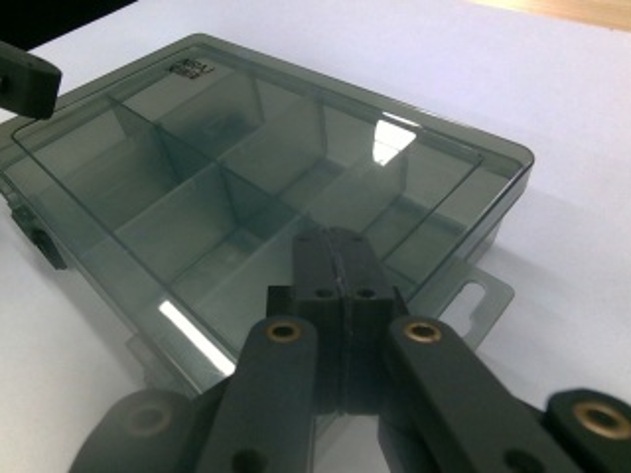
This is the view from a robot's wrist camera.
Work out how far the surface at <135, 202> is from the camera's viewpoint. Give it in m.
0.169m
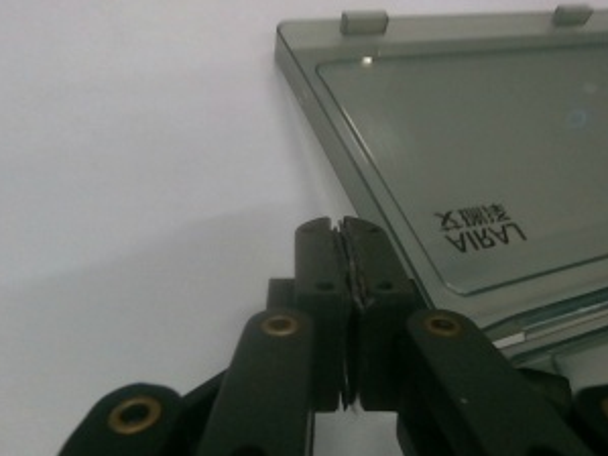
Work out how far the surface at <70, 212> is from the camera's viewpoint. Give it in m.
0.128m
